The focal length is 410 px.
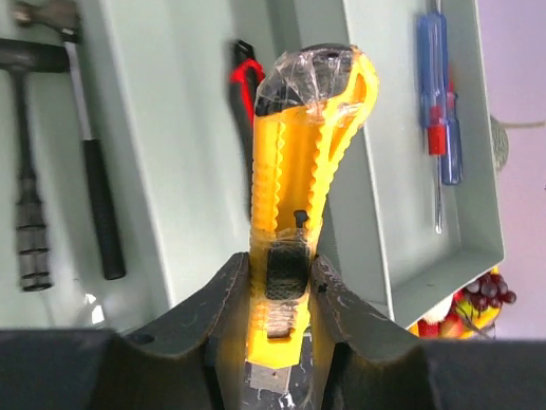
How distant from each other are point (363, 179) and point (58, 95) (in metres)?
0.277

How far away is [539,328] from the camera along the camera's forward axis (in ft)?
2.467

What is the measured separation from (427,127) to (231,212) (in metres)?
0.183

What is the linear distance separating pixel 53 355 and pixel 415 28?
1.253 ft

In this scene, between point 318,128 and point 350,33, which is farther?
point 350,33

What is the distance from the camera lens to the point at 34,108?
0.354 m

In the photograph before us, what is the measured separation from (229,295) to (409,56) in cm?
31.2

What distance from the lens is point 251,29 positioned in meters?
0.328

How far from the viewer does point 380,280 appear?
0.936ft

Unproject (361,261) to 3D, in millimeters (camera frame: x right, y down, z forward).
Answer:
(64, 41, 295)

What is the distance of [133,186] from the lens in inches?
10.50

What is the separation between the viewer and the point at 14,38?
1.129 feet

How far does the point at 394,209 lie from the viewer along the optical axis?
338mm

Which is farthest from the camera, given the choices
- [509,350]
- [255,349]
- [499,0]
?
[499,0]

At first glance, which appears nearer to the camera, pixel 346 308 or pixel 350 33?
pixel 346 308

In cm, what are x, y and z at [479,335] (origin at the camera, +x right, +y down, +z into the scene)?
(33.0, 20.8, 64.2)

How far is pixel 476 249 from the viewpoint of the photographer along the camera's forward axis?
14.91 inches

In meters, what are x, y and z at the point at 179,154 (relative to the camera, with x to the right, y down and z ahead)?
(-0.067, -0.036, 0.296)

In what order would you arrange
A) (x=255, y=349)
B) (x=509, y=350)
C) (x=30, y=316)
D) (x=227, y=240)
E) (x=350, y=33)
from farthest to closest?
(x=30, y=316)
(x=227, y=240)
(x=350, y=33)
(x=255, y=349)
(x=509, y=350)

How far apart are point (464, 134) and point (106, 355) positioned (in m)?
0.389

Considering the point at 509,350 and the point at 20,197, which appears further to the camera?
the point at 20,197

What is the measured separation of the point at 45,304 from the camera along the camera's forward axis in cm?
36.2
